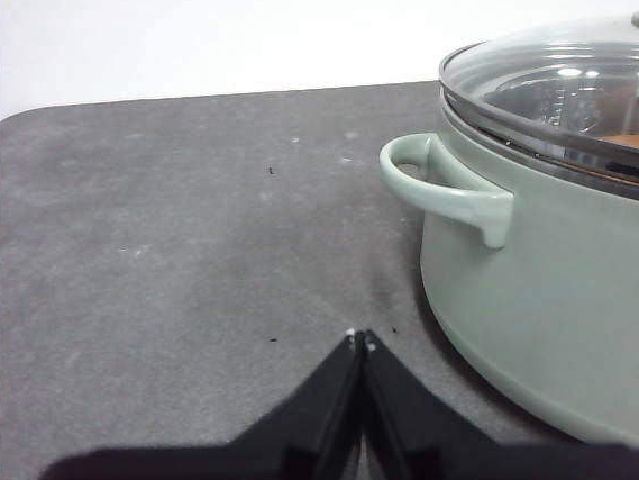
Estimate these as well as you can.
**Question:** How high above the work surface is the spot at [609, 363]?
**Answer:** It's 6 cm up.

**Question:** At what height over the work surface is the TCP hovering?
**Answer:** The drop is 12 cm.

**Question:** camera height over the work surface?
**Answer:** It's 21 cm up.

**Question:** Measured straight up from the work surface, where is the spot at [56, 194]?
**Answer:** It's 0 cm up.

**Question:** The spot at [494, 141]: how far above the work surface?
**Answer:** It's 13 cm up.

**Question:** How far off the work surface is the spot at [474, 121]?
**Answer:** It's 14 cm up.

